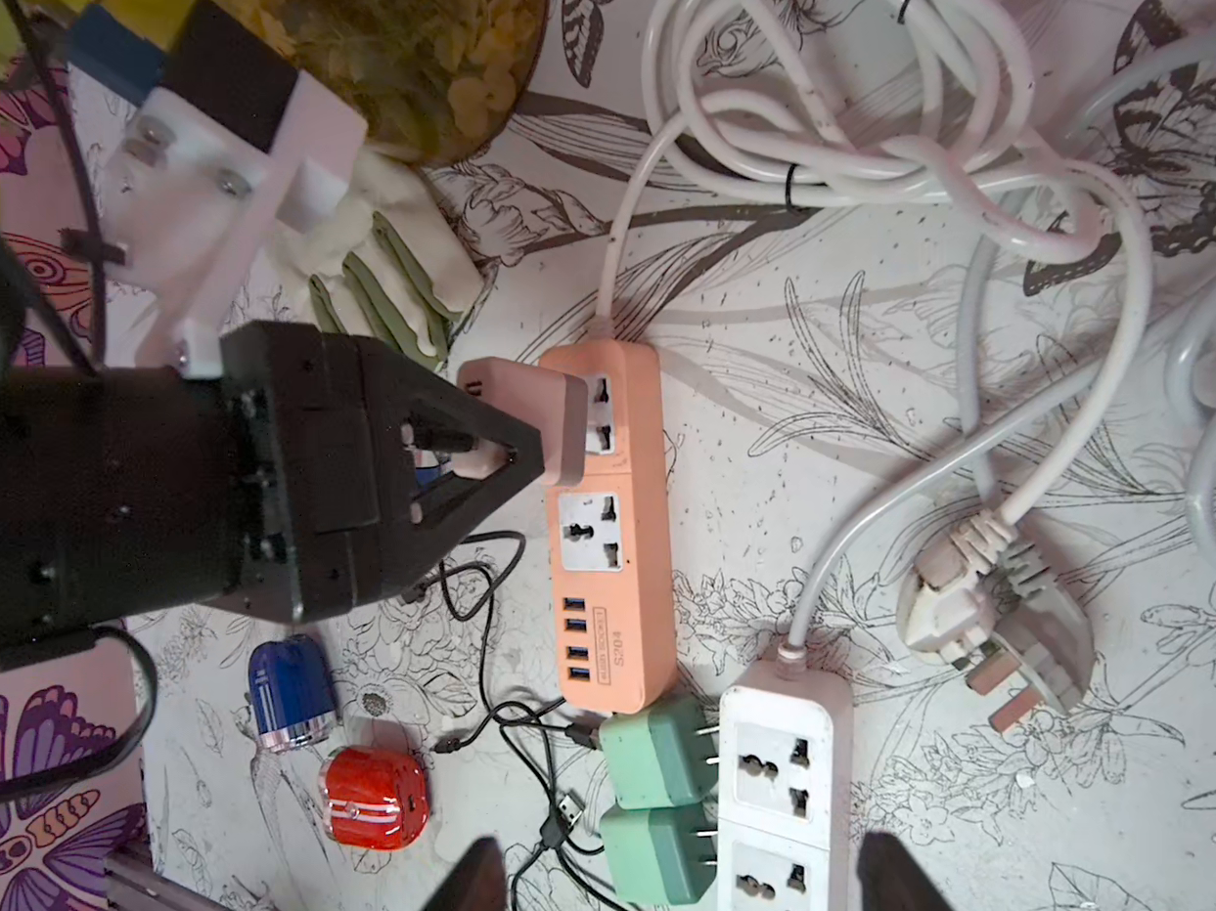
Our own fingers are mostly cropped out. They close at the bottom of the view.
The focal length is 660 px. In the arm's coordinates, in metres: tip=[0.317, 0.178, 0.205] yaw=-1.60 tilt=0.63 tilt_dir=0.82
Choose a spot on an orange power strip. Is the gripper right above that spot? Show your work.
Orange power strip: at (609, 522)
Going straight down, the gripper lands at: (904, 625)
Gap right in the picture ≈ -0.129 m
Gap up in the picture ≈ 0.028 m
Picture right, in the arm's axes = (cos(yaw), sin(yaw)) = (cos(-1.60), sin(-1.60)) = (-0.029, -1.000)
Picture up, in the arm's axes = (-sin(yaw), cos(yaw)) = (1.000, -0.029)
Move = gap right × picture right + gap up × picture up = -0.129 × (-0.029, -1.000) + 0.028 × (1.000, -0.029) = (0.032, 0.128) m
New position = tip + move = (0.317, 0.178) + (0.032, 0.128) = (0.349, 0.306) m
Distance to move = √(0.032² + 0.128²) = 0.132 m
Lined up (within 0.02 m)? 0.132 ≥ 0.02, so no
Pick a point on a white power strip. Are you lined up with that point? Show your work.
White power strip: at (786, 754)
Going straight down, the gripper lands at: (904, 625)
Gap right in the picture ≈ -0.044 m
Gap up in the picture ≈ -0.055 m
Picture right, in the arm's axes = (cos(yaw), sin(yaw)) = (cos(-1.60), sin(-1.60)) = (-0.029, -1.000)
Picture up, in the arm's axes = (-sin(yaw), cos(yaw)) = (1.000, -0.029)
Move = gap right × picture right + gap up × picture up = -0.044 × (-0.029, -1.000) + (-0.055) × (1.000, -0.029) = (-0.054, 0.046) m
New position = tip + move = (0.317, 0.178) + (-0.054, 0.046) = (0.263, 0.224) m
Distance to move = √((-0.054)² + 0.046²) = 0.071 m
Lined up (within 0.02 m)? 0.071 ≥ 0.02, so no
